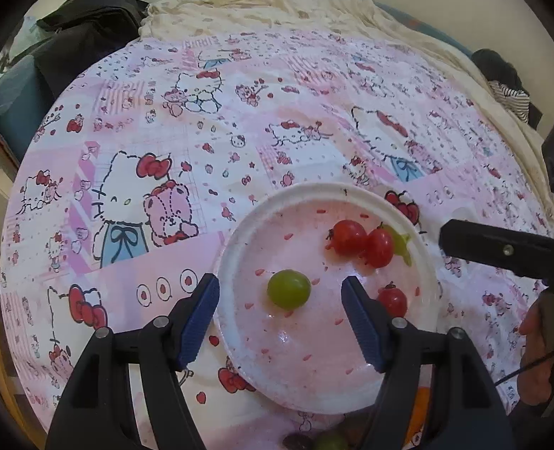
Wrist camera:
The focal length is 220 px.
(1) I need the actual distance from the green grape @ (x=288, y=289) to the green fruit fork @ (x=401, y=242), not the on-screen one. Answer in cm. Tell me briefly.
Solution: About 12.5 cm, straight-line.
(2) How far does the camera sit from the green grape @ (x=288, y=289) in cm? Tell me briefly.
Solution: 15.6 cm or so.
(3) I'd like the distance from the camera to the point at (x=177, y=332). Answer in cm. Tell me briefly.
Solution: 6.9 cm from the camera.
(4) Camera-to-green fruit fork @ (x=401, y=242) range in cm? Tell me briefly.
Solution: Approximately 19.4 cm.
